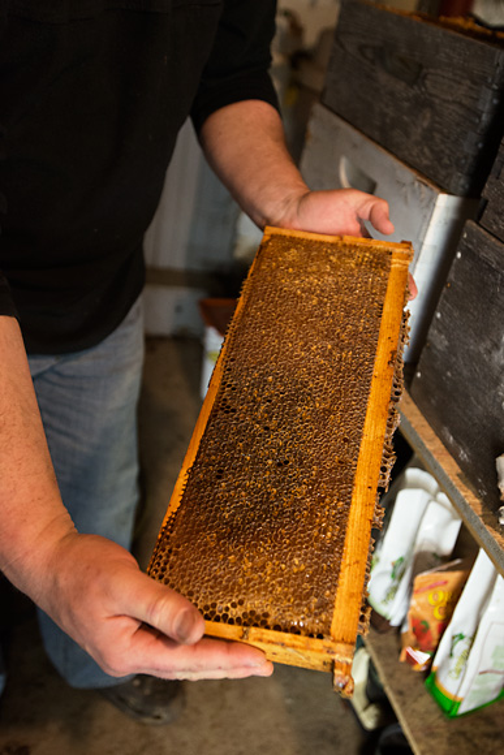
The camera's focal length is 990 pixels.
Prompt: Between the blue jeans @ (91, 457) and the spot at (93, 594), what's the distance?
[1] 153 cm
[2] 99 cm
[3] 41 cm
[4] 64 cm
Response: 4

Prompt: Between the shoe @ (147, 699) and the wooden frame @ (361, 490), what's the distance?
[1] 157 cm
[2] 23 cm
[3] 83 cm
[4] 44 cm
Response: 3

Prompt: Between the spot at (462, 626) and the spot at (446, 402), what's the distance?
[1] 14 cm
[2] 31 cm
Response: 2

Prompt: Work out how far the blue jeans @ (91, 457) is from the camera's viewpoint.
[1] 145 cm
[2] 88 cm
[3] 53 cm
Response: 1

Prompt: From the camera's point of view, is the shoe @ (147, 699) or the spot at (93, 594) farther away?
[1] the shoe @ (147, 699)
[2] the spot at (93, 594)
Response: 1

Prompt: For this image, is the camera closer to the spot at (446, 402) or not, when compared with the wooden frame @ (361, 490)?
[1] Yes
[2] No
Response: 2

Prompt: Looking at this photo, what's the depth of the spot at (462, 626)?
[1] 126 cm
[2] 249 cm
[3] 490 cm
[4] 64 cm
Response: 1

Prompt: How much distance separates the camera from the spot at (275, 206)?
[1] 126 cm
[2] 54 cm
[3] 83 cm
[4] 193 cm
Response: 1

